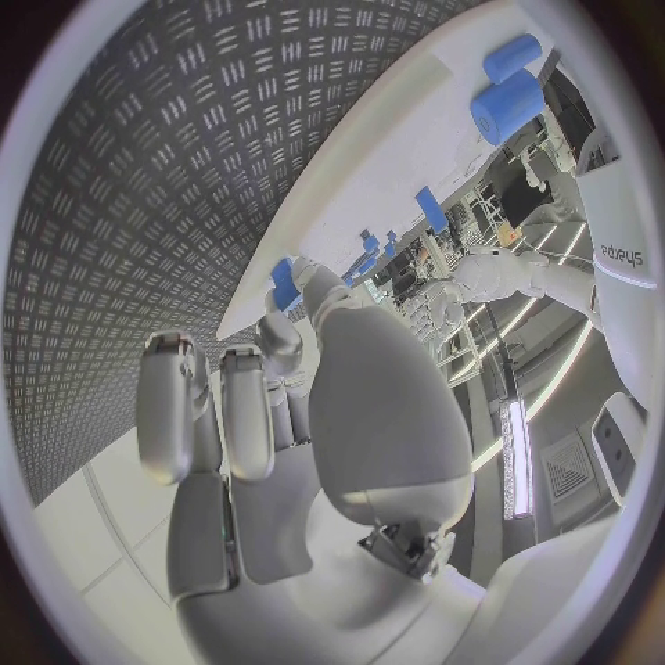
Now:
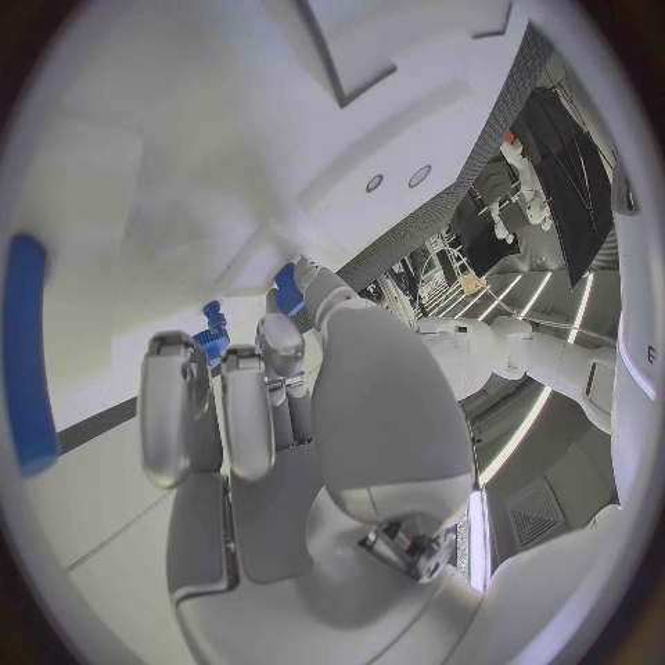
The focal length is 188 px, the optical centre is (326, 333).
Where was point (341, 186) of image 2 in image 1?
[448, 183]
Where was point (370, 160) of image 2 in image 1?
[458, 175]
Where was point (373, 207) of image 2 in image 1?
[451, 187]
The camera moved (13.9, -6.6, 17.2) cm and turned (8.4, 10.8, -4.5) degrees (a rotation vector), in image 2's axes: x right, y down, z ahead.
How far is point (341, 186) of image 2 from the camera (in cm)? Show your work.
Same point in image 1: (448, 183)
Lens distortion: too large to triangulate
Estimated depth ~ 8.9 cm
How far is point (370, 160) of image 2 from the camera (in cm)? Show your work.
Same point in image 1: (458, 175)
Lens distortion: too large to triangulate
Estimated depth ~ 7.9 cm
